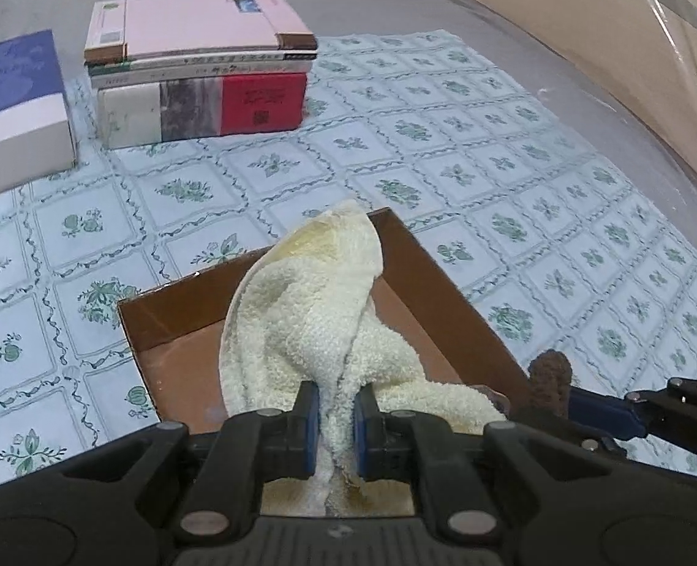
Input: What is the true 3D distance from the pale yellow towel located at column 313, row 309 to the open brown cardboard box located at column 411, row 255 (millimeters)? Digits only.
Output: 197
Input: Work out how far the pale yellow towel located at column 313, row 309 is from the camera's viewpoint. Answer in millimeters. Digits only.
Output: 158
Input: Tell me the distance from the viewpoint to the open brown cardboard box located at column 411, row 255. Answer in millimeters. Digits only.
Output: 343
